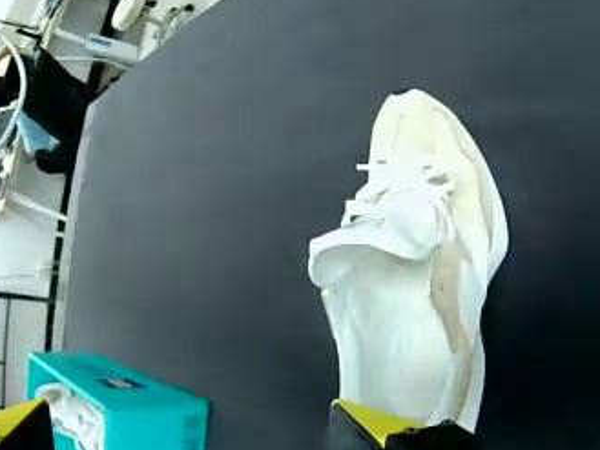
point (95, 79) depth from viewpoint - 117.9 inches
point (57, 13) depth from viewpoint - 92.2 inches
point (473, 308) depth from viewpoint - 8.5 inches
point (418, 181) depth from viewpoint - 9.0 inches
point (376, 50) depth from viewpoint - 15.3 inches
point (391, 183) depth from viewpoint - 9.5 inches
